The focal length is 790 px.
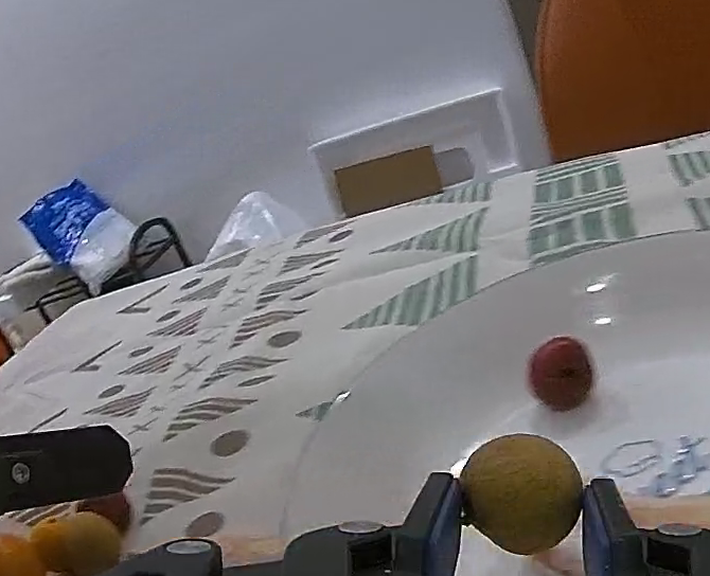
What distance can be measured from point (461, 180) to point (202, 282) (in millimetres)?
1282

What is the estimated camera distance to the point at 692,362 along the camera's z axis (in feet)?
0.866

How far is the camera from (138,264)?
6.606 ft

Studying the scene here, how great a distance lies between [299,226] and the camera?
193.2cm

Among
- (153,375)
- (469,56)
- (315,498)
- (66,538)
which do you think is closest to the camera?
(315,498)

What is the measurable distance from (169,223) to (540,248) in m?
1.835

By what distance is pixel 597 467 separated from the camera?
245 millimetres

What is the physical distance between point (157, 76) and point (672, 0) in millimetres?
1530

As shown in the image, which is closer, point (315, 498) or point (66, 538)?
point (315, 498)

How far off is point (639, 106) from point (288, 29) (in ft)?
4.196

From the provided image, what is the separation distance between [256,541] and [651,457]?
0.143m

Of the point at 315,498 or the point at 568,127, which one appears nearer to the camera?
the point at 315,498

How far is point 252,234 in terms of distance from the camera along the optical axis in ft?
5.965

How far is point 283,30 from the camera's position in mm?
1799

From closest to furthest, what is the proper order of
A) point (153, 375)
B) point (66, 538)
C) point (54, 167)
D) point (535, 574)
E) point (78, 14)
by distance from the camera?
1. point (535, 574)
2. point (66, 538)
3. point (153, 375)
4. point (78, 14)
5. point (54, 167)

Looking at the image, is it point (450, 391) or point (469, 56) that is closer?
point (450, 391)

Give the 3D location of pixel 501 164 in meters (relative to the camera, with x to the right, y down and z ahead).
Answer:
(0.330, -0.283, 1.768)

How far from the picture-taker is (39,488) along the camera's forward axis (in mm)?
160

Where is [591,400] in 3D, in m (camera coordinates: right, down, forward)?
(0.085, 0.041, 0.274)

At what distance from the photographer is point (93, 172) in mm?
2125

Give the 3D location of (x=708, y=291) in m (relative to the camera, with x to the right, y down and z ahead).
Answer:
(0.129, 0.001, 0.270)

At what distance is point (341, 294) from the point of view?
464 mm

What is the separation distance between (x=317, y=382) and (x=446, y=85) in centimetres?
148.2
